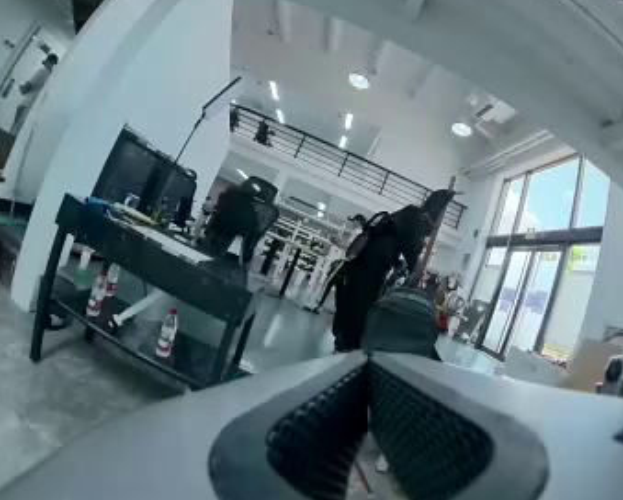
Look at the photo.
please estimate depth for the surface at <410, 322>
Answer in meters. Approximately 1.114 meters.
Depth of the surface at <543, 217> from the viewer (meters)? The surface at <543, 217> sits about 4.323 meters away.
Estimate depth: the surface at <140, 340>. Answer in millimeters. The depth is 1278 millimeters.
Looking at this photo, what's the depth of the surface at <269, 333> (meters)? About 2.384 meters from the camera.
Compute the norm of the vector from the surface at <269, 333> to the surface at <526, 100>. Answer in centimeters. approx 279.9 centimeters
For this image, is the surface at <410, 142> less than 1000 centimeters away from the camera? yes
